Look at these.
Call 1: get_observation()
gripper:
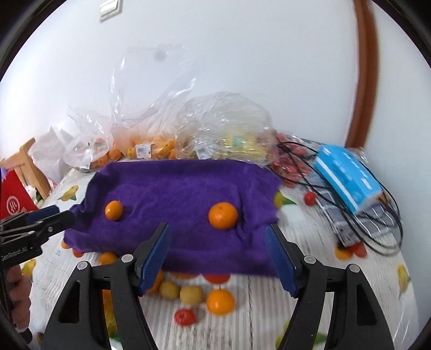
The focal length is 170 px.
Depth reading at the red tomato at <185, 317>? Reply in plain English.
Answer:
It's roughly 5 inches from the lens.
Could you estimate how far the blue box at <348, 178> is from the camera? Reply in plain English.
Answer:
Somewhere near 10 inches.
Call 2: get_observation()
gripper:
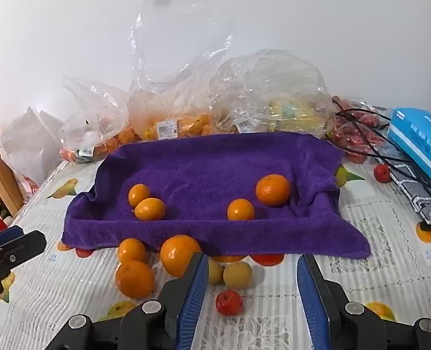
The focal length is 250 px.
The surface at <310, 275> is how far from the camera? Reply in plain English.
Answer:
The depth is 4 inches.
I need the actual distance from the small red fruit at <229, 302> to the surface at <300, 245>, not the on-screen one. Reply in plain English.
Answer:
Roughly 4 inches.
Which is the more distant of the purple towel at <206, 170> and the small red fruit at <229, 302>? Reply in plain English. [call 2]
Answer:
The purple towel is further.
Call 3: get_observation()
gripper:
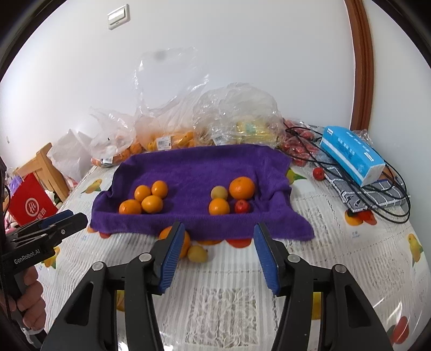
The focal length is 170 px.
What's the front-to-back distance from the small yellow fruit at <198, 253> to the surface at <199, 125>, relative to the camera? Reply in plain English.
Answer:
That's about 7 inches.
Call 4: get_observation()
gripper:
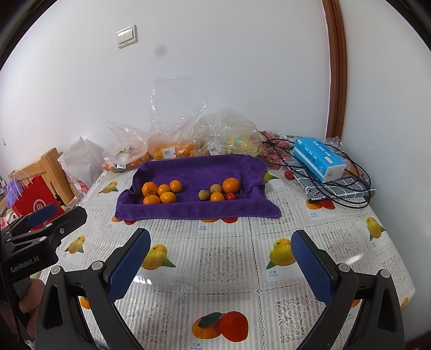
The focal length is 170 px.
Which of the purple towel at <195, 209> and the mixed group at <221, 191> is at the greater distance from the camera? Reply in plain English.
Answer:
The mixed group, by depth.
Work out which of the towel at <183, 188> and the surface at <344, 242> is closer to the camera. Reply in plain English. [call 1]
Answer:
I'd say the surface at <344, 242>.
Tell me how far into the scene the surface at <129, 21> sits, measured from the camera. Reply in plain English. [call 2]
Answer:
Close to 20 inches.
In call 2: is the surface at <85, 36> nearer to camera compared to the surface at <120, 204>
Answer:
No
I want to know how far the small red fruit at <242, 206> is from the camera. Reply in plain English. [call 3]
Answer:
10 inches.
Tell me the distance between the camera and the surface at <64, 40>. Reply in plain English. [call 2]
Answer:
It's roughly 21 inches from the lens.
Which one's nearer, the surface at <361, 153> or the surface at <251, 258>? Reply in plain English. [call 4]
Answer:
It's the surface at <251, 258>.
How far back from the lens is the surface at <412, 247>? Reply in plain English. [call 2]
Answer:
Looks like 8 inches.
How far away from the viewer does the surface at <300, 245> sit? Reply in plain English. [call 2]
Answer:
Somewhere near 10 inches.
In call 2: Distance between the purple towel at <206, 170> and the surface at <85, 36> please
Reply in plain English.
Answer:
About 20 inches, straight-line.
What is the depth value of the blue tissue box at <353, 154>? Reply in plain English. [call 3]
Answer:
Roughly 10 inches from the viewpoint.
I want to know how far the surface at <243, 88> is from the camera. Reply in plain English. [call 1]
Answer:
The camera is 16 inches from the surface at <243, 88>.
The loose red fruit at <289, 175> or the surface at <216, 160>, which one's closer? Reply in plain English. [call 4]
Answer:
I'd say the loose red fruit at <289, 175>.
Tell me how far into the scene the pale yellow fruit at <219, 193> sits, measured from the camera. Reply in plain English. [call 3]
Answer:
That's 11 inches.
